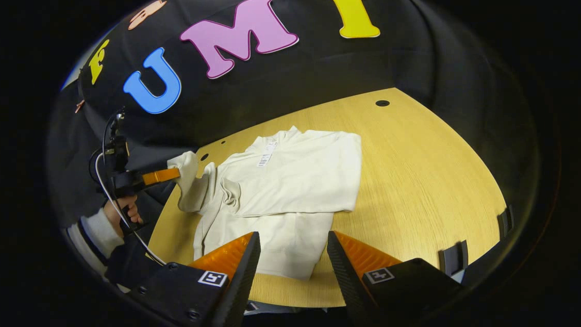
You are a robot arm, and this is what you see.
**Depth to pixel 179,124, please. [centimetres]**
66.9 centimetres

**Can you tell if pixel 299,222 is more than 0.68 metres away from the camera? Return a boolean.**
false

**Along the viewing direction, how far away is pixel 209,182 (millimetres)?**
538 millimetres

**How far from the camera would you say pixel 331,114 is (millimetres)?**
591 millimetres

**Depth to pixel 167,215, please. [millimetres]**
493 millimetres

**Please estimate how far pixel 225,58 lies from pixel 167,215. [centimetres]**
71.1 centimetres

